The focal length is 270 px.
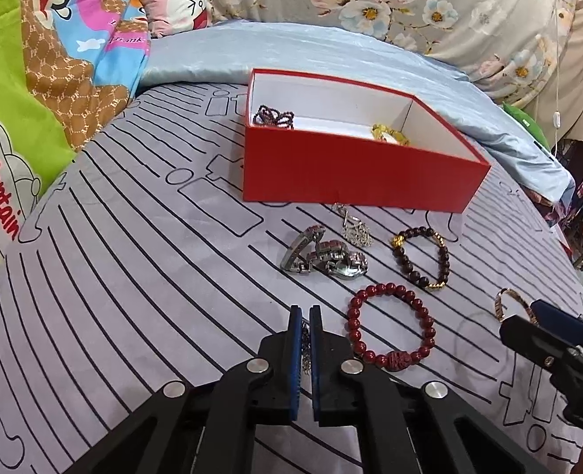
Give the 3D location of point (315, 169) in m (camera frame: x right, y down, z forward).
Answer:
(0.018, -0.050, 0.197)

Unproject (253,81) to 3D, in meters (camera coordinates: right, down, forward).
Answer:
(-0.045, -0.174, 0.266)

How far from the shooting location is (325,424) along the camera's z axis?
59 millimetres

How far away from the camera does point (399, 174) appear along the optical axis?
0.20 m

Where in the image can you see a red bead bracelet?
(391, 328)

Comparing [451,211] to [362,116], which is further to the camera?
[362,116]

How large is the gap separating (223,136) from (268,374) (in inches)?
10.59

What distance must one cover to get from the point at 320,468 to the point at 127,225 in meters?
0.20

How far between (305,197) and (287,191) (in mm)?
17

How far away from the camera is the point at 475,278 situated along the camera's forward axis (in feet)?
0.64

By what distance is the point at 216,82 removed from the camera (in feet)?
1.31

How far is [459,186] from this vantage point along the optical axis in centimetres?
22.0

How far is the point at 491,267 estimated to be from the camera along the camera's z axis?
0.674 feet

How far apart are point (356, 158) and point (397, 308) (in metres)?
0.11

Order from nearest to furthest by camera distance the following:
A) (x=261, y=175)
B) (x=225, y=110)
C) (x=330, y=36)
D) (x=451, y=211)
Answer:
1. (x=261, y=175)
2. (x=451, y=211)
3. (x=225, y=110)
4. (x=330, y=36)

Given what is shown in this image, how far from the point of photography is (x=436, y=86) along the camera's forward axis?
614 mm

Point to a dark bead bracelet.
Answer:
[421,258]

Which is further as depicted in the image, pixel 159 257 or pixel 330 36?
pixel 330 36

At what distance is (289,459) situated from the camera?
0.327ft

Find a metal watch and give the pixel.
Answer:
[327,258]

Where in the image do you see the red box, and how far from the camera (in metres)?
(362,172), 0.202 metres
